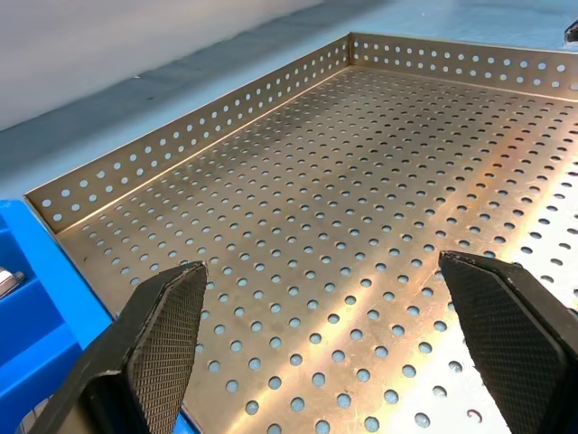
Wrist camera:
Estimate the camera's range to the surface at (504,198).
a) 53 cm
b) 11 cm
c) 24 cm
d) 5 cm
c

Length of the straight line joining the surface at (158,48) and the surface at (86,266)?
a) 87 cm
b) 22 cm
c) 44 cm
c

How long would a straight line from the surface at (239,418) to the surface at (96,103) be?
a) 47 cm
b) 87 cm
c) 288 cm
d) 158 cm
a

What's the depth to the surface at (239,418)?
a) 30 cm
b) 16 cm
b

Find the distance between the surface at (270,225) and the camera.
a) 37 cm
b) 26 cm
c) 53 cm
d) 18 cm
b

